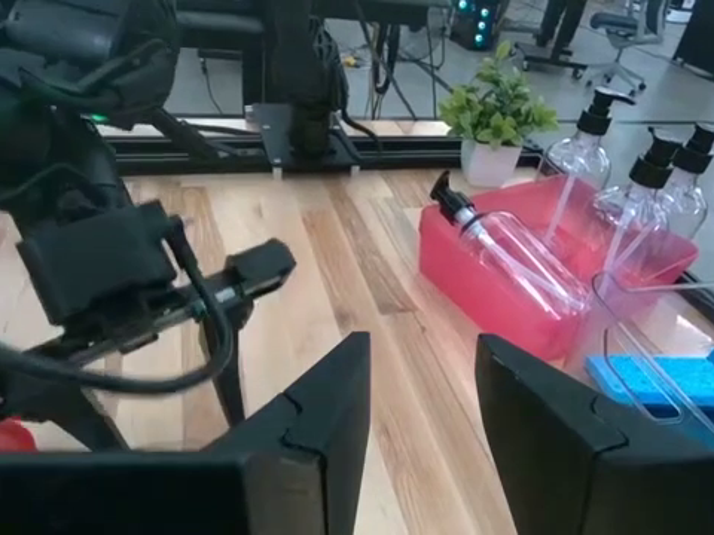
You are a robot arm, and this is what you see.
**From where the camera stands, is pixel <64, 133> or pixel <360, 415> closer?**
Pixel <360, 415>

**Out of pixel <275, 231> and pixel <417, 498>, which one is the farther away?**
Pixel <275, 231>

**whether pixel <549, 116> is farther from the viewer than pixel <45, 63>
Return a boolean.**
True

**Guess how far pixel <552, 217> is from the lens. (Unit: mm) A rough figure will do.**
580 mm

